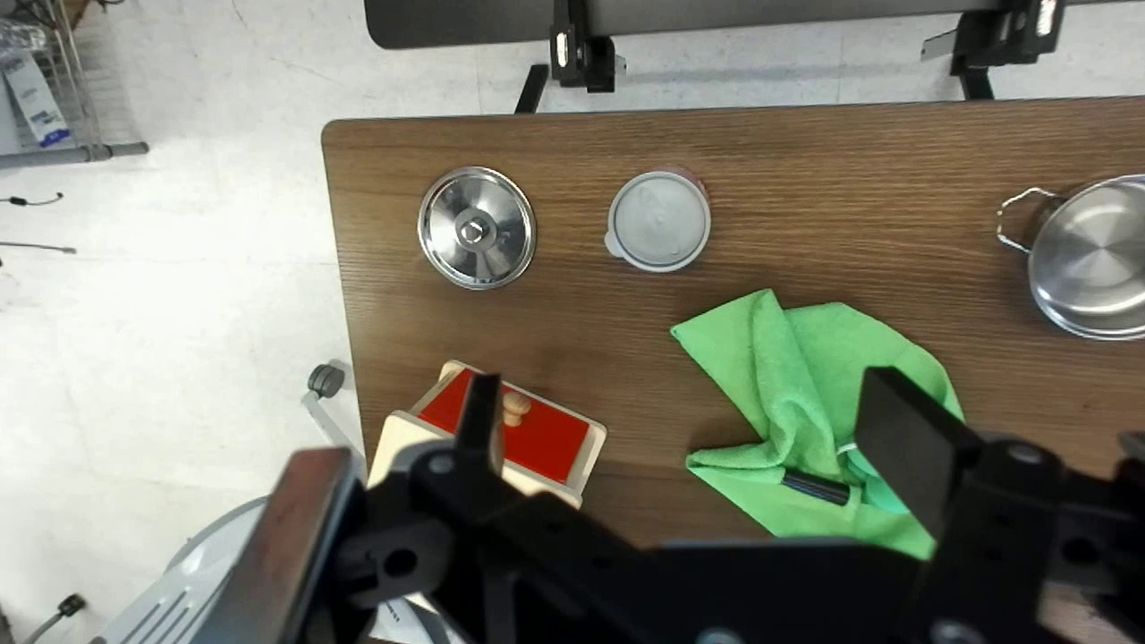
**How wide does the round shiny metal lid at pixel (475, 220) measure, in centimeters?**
10.1

